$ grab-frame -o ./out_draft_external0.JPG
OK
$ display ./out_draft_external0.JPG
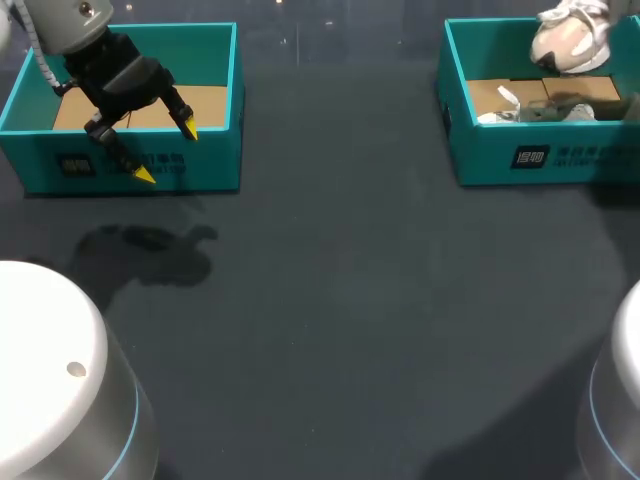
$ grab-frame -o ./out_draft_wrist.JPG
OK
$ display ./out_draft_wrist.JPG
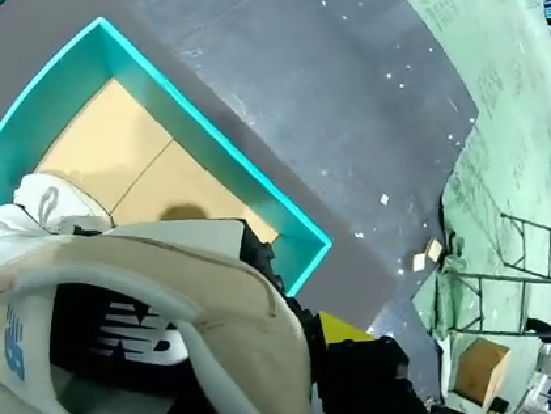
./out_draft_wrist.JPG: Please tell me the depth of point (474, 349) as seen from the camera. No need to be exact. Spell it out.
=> One hundred eighty-four centimetres
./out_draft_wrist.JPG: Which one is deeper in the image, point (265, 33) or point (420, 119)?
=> Point (420, 119)
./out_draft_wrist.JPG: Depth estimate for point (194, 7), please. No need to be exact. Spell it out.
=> One hundred ten centimetres
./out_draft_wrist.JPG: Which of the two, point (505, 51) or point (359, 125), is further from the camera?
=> Point (505, 51)
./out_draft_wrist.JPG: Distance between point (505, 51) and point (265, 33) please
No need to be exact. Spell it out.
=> Three hundred forty-one centimetres
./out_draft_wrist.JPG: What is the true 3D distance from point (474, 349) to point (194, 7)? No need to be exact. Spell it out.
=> Three hundred thirty-four centimetres
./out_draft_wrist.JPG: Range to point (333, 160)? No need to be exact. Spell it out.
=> One hundred thirty-six centimetres
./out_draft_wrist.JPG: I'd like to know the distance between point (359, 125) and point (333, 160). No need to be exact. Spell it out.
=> Twenty-seven centimetres
